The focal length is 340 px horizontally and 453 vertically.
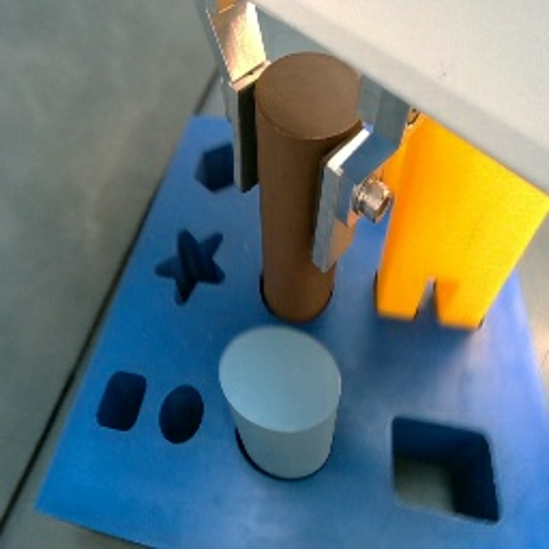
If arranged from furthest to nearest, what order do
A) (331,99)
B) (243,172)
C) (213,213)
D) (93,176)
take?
(93,176), (213,213), (243,172), (331,99)

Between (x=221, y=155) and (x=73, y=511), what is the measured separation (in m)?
0.20

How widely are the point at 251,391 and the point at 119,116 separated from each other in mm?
261

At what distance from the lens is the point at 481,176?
0.12 m

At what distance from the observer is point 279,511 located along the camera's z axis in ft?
0.47

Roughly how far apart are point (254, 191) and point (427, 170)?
0.433ft

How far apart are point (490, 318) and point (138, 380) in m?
0.19

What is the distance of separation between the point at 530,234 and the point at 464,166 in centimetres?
4.1

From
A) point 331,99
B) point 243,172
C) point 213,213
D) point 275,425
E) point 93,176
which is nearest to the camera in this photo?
point 275,425

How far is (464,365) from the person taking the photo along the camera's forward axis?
0.17 metres

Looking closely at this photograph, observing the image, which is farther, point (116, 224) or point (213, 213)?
point (116, 224)

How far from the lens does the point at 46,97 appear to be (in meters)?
0.26

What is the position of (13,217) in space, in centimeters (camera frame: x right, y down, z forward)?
(-17.4, -3.0, 22.7)

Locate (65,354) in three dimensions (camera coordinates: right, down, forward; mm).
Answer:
(-141, 41, 232)

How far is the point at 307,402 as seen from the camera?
0.11m

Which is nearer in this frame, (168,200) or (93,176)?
(168,200)

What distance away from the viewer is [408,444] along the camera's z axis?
17.4 centimetres

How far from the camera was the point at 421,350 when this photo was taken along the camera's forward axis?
6.74 inches

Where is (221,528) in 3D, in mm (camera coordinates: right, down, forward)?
(-20, 81, 142)

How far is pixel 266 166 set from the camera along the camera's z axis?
0.484ft

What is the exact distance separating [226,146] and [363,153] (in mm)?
162

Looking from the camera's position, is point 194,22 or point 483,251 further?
point 194,22

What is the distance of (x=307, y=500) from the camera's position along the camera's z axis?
14.4 cm
